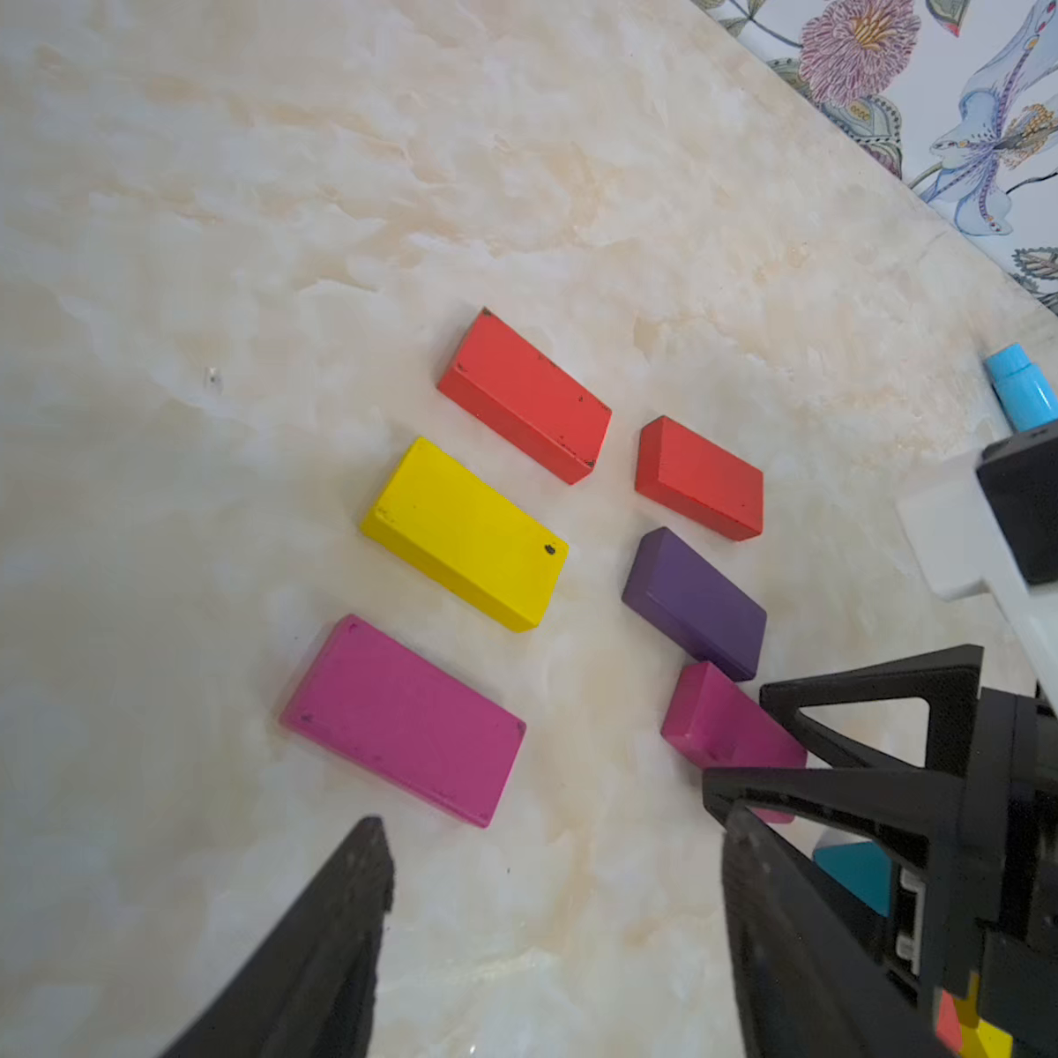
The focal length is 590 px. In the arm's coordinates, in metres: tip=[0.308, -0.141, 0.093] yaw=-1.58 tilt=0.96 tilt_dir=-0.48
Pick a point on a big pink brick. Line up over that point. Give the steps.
Big pink brick: at (404, 718)
Going straight down, the gripper lands at: (392, 810)
Gap right in the picture ~ -0.004 m
Gap up in the picture ~ 0.022 m
Picture right, in the arm's axes = (cos(yaw), sin(yaw)) = (cos(-1.58), sin(-1.58)) = (-0.009, -1.000)
Picture up, in the arm's axes = (-sin(yaw), cos(yaw)) = (1.000, -0.009)
Move = gap right * picture right + gap up * picture up = -0.004 * (-0.009, -1.000) + 0.022 * (1.000, -0.009) = (0.022, 0.004) m
Target = tip + move = (0.308, -0.141) + (0.022, 0.004) = (0.330, -0.137) m
Distance to move = sqrt(0.022**2 + 0.004**2) = 0.022 m
Lined up to begin with (within 0.02 m)? 0.022 >= 0.02, so no
